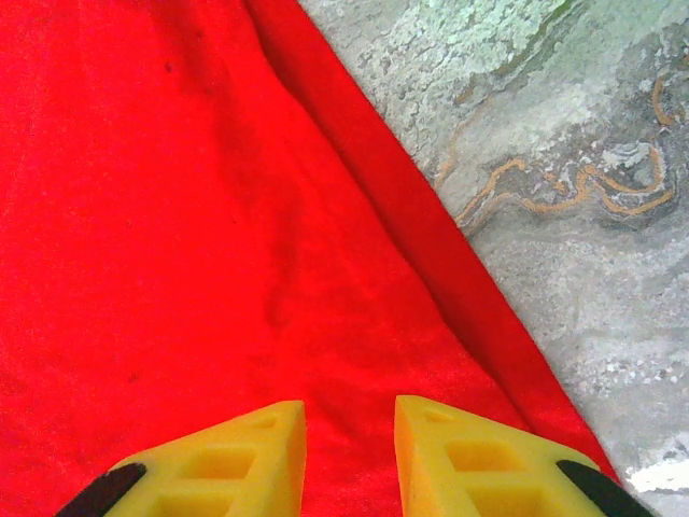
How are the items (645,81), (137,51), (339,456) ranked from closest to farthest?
(645,81) < (339,456) < (137,51)

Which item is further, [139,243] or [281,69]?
[139,243]

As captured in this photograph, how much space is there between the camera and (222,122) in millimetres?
159

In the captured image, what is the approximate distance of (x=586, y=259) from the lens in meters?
0.12

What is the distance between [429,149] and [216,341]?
10.7cm

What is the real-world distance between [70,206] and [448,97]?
168mm

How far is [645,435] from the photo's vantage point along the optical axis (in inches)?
4.69

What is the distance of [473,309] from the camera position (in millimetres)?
133

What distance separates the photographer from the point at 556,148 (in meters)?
0.12

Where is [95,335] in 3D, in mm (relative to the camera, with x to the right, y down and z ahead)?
(-111, 34, 185)

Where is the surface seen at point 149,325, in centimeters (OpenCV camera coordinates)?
(-8.2, 2.8, 17.5)

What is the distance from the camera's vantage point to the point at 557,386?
124mm

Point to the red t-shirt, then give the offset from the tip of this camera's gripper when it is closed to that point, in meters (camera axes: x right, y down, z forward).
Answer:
[195, 215], offset (-0.060, -0.052, 0.072)

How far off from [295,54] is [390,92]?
0.04 meters

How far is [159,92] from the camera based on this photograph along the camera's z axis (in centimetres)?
16.9

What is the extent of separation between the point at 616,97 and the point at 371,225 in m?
0.08

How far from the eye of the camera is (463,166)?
0.13 metres

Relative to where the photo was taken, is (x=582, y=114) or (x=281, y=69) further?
(x=281, y=69)
